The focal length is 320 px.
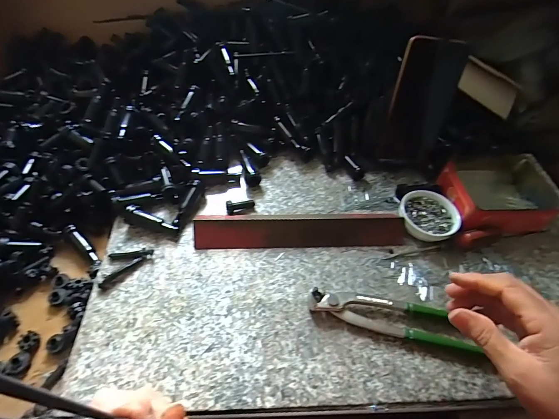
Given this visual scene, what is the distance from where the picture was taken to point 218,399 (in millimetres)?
292

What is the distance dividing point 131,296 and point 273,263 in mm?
160

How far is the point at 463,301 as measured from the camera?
29.4 centimetres

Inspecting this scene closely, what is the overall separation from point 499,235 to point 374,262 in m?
0.172

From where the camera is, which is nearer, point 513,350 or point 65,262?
point 513,350

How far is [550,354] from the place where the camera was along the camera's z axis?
22.0 centimetres

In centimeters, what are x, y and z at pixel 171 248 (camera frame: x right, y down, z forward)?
(-13.0, 4.7, 38.4)

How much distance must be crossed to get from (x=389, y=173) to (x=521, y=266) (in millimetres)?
206

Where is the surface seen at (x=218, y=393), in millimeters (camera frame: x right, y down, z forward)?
(-57, 170, 294)

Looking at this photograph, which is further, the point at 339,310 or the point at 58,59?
the point at 58,59

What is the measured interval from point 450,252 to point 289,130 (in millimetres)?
281

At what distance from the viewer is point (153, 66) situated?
1.730 feet

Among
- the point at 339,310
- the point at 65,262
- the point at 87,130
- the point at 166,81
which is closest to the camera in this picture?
the point at 339,310

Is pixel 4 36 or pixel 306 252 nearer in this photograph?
pixel 306 252

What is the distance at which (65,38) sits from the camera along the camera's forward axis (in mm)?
593

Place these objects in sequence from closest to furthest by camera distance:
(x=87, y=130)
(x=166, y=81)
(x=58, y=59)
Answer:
1. (x=87, y=130)
2. (x=166, y=81)
3. (x=58, y=59)

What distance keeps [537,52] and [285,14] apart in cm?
46.2

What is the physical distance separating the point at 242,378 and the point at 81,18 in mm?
673

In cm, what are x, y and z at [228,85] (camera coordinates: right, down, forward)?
(-7.9, -19.1, 49.1)

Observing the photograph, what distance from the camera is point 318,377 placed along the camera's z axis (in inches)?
12.13

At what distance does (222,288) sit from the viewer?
357 mm

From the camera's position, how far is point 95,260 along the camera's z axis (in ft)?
1.272

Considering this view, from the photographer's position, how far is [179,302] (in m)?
0.345
